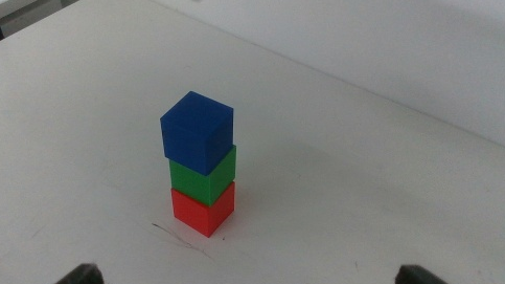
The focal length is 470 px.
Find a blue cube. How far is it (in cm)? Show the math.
Position in the image: (197, 123)
Opposite edges: (163, 116), (231, 148)
Apparent size = √((231 - 163)² + (148 - 116)²) = 75 px
Physical size ≈ 7.5 cm
Depth = focal length × physical size / apparent size = 470 × 7.5 / 75 = 47.0 cm
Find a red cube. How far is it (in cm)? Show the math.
Position in the image: (203, 217)
Opposite edges: (174, 214), (234, 208)
Apparent size = √((234 - 174)² + (214 - 208)²) = 60 px
Physical size ≈ 6.8 cm
Depth = focal length × physical size / apparent size = 470 × 6.8 / 60 = 53.3 cm
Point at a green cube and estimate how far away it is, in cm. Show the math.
Position in the image: (201, 187)
Opposite edges: (173, 187), (234, 173)
Apparent size = √((234 - 173)² + (187 - 173)²) = 63 px
Physical size ≈ 6.6 cm
Depth = focal length × physical size / apparent size = 470 × 6.6 / 63 = 49.2 cm
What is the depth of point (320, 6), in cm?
68.2
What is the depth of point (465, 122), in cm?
64.9
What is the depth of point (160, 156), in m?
0.614
